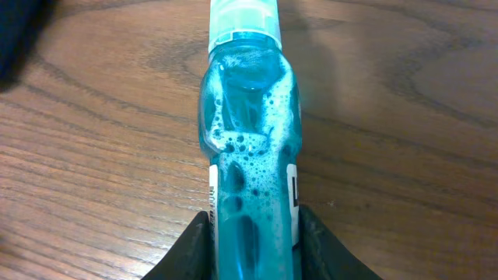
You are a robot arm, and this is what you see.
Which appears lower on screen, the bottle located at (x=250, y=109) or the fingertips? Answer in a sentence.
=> In the image, the fingertips appear lower than the bottle located at (x=250, y=109).
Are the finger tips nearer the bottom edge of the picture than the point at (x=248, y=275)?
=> No.
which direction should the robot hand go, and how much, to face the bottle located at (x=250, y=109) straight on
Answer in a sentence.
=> Move 0.1 cm to the right and 4.6 cm up to align with the bottle located at (x=250, y=109).
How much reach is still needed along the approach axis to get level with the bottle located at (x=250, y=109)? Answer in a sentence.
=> That'd be 0.7 cm.
